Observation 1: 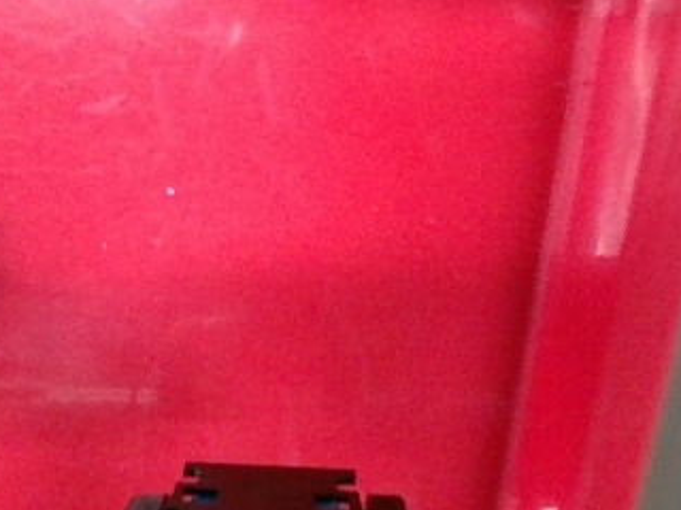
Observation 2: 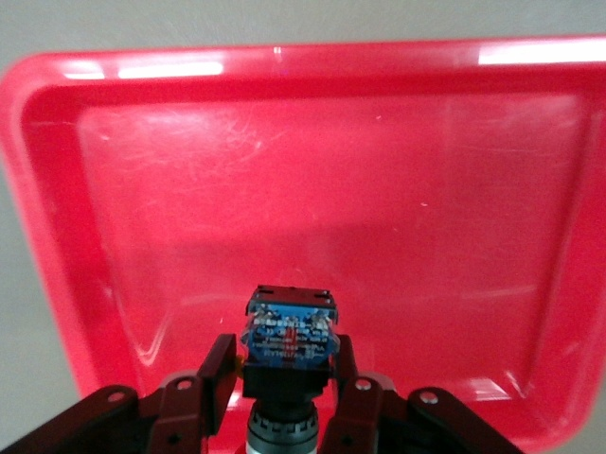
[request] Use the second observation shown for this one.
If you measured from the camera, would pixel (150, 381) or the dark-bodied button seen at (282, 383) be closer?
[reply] The dark-bodied button seen at (282, 383)
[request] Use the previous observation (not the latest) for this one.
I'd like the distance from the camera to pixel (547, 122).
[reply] About 19.1 centimetres
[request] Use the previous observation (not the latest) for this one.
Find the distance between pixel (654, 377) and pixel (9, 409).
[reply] About 16.6 centimetres
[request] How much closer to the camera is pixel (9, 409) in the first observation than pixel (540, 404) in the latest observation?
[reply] 4.1 centimetres
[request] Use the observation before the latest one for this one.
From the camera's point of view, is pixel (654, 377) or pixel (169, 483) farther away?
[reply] Pixel (169, 483)
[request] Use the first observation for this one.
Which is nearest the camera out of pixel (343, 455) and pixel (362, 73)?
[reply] Pixel (362, 73)
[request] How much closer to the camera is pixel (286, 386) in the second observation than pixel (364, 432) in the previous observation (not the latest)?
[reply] 9.2 centimetres
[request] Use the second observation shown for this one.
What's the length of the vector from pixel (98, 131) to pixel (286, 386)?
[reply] About 16.8 centimetres
